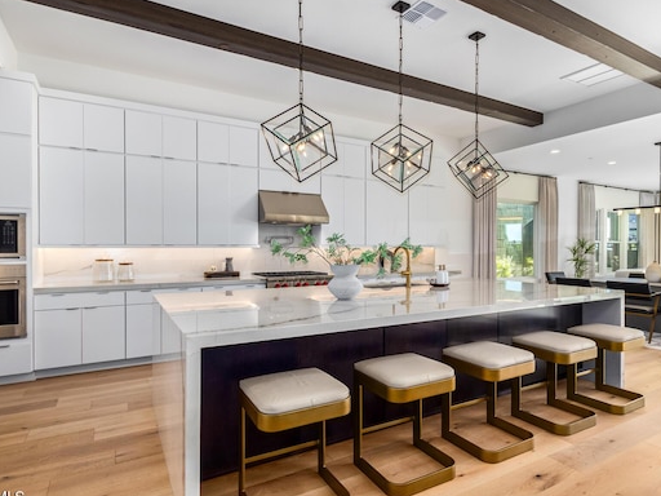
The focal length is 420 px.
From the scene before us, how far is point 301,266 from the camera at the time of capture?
6.13m

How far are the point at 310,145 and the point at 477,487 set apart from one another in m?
2.20

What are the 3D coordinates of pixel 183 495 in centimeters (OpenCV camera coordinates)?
(-62, 105, 180)

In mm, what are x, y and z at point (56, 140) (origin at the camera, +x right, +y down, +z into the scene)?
(-2766, -1092, 4324)

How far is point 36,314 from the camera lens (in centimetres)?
403

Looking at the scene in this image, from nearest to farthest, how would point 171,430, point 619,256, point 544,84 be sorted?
point 171,430 < point 544,84 < point 619,256

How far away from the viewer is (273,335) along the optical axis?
1.92 metres

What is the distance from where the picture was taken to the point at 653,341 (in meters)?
5.54

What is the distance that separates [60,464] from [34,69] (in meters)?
3.94

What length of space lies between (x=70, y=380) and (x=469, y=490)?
371 cm

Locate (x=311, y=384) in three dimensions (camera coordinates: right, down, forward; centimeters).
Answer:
(-8, 64, 196)

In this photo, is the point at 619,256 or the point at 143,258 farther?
the point at 619,256

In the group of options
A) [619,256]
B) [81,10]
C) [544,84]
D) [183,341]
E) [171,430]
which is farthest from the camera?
[619,256]

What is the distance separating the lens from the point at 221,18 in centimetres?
353

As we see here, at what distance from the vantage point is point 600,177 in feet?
28.7

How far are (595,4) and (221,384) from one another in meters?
3.85

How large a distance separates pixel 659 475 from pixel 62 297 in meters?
4.85

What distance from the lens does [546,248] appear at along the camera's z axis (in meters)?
8.47

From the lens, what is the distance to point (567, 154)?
6573 mm

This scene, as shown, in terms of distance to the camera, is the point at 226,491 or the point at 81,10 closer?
the point at 226,491

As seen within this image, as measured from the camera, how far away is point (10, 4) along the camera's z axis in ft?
11.2

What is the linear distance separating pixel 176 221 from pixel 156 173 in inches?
22.4

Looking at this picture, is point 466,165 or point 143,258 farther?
point 143,258
